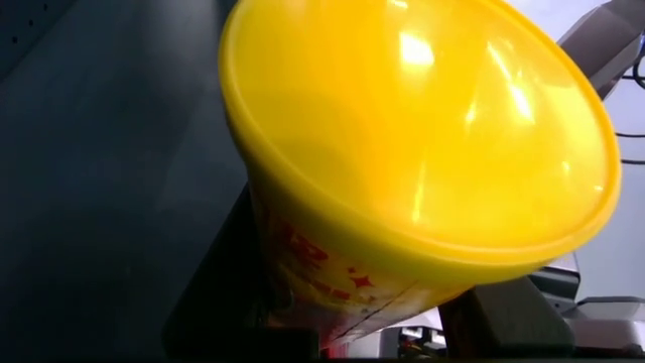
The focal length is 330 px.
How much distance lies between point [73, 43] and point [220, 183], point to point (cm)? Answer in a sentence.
As the crow flies, point [73, 43] to point [220, 183] is 19.8cm.
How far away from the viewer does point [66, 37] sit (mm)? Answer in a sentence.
The distance from the camera to point [66, 37] is 302mm.
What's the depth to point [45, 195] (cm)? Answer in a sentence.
The camera is separated from point [45, 195] by 23.0cm.
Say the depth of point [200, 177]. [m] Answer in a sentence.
The camera sees point [200, 177] at a depth of 0.260m.
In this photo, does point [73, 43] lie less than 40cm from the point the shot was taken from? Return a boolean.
True
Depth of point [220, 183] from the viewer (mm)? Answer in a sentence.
From the viewpoint of this photo, point [220, 183] is 261mm away.
